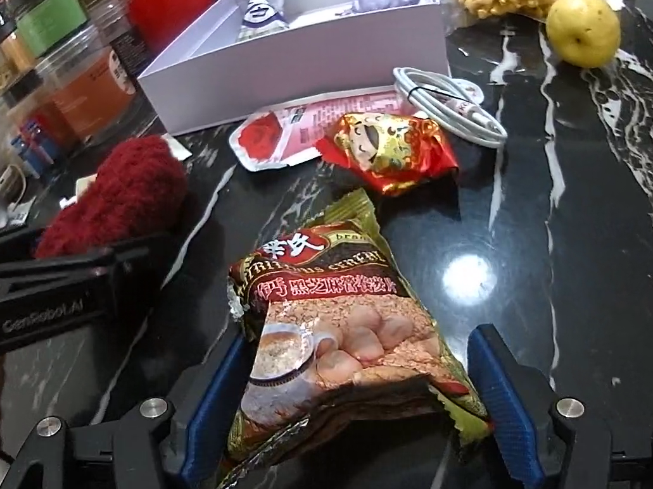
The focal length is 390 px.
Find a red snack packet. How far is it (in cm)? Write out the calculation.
Position in the image: (396, 154)
Opposite edges: (316, 145), (457, 162)
Size in pixels = sqrt((457 - 316)**2 + (162 - 145)**2) = 142 px
True size ~ 6.4 cm
Depth = focal length * true size / size in pixels = 390 * 6.4 / 142 = 17.6 cm
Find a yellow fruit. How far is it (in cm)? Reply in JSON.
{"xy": [583, 28], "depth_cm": 19.3}
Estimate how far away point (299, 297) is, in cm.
10.2
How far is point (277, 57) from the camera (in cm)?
23.0
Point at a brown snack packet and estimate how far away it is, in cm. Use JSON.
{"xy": [340, 330], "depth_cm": 9.4}
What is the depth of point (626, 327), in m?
0.117
